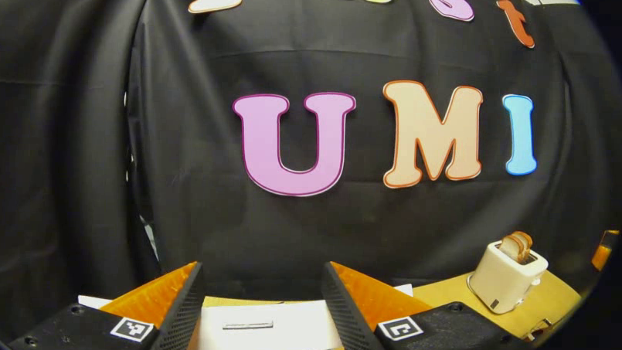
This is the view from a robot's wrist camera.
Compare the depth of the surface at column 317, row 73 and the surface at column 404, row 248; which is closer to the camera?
surface at column 317, row 73
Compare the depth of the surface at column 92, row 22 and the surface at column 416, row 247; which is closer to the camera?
surface at column 92, row 22
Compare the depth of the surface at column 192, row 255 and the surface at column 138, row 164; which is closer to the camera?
surface at column 138, row 164
